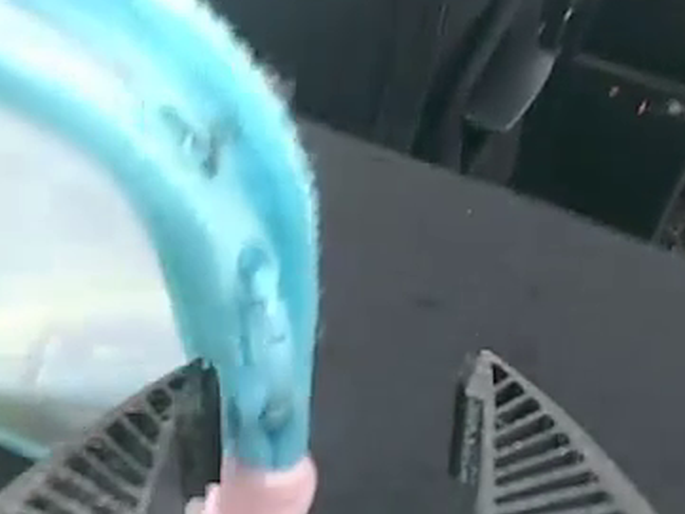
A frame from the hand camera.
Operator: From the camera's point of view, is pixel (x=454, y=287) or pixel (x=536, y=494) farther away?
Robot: pixel (x=454, y=287)
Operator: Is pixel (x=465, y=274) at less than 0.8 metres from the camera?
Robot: yes
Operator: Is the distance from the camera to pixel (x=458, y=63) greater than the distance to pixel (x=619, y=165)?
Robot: no
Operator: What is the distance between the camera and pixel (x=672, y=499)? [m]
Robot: 0.305
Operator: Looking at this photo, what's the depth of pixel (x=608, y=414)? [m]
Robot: 0.334
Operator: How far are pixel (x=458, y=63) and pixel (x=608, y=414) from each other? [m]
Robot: 0.431
